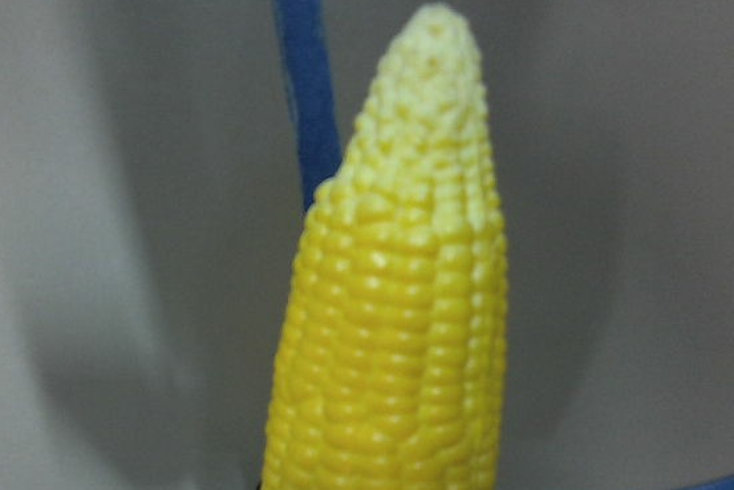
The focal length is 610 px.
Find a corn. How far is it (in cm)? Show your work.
Location: (381, 452)
Endpoints: (290, 301), (503, 320)
Size in pixels = √((503 − 290)² + (320 − 301)²) = 214 px
Physical size ≈ 4.0 cm
Distance from the camera = focal length × physical size ÷ size in pixels = 610 × 4.0 ÷ 214 = 11.4 cm
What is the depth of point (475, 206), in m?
0.106
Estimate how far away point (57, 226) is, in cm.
14.4
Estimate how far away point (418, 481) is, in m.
0.114
